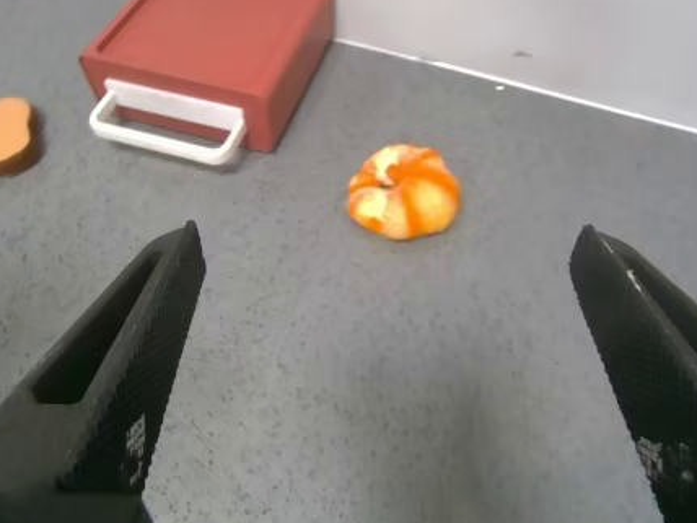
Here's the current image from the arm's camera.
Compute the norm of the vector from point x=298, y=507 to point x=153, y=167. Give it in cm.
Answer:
about 35.9 centimeters
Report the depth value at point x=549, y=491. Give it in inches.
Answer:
about 15.2 inches
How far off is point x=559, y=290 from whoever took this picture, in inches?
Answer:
about 18.8 inches
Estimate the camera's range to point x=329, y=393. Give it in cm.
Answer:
about 42.1 centimeters
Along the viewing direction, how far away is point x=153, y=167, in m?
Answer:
about 0.542 meters
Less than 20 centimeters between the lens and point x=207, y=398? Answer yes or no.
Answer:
no
